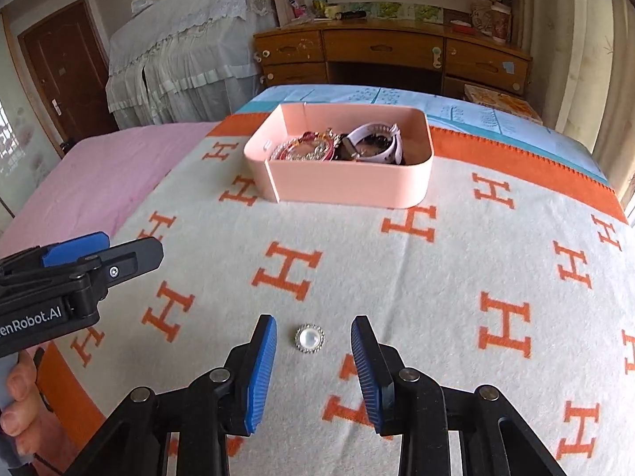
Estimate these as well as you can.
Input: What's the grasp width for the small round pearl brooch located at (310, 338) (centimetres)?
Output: 1.9 cm
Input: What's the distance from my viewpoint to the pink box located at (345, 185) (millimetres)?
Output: 227 mm
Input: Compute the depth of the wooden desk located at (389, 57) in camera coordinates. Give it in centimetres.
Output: 81.7 cm
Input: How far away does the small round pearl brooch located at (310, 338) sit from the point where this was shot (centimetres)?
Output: 17.4 cm
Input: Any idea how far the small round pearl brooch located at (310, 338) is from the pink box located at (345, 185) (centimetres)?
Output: 13.1 cm
